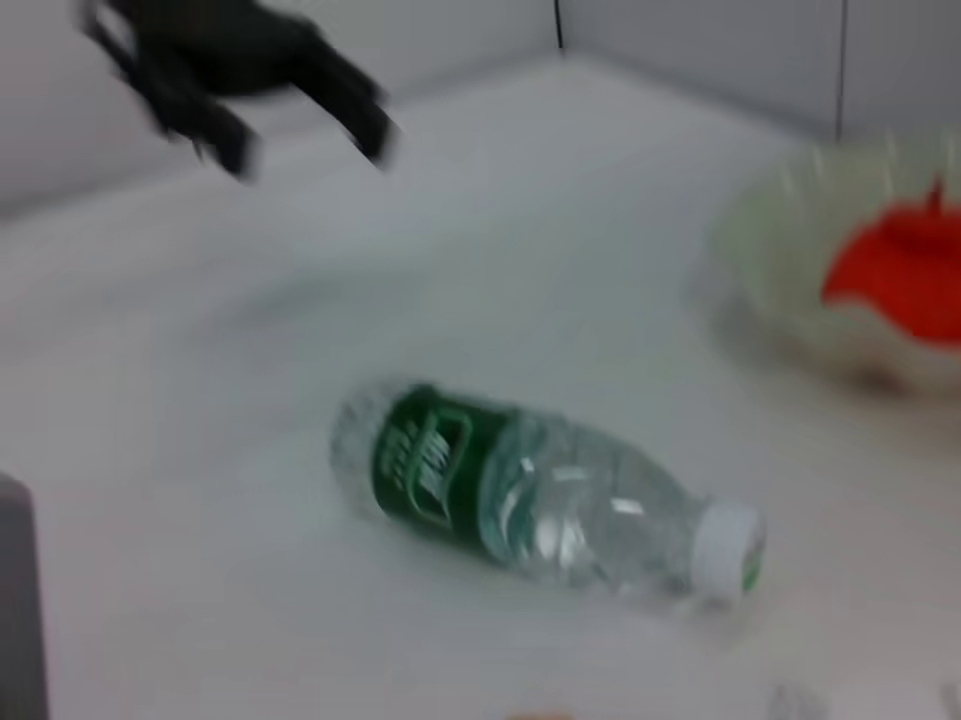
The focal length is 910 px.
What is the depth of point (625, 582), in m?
0.340
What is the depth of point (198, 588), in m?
0.395
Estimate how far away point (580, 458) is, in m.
0.349
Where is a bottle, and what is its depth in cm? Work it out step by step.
Pixel: (529, 488)
Edge pixels: (339, 414), (756, 580)
Span in the image = sqrt((756 - 339)^2 + (580 - 414)^2) = 449 px
Real span: about 18.4 cm
Distance from the camera = focal length * real span / span in the image = 910 * 18.4 / 449 = 37.3 cm
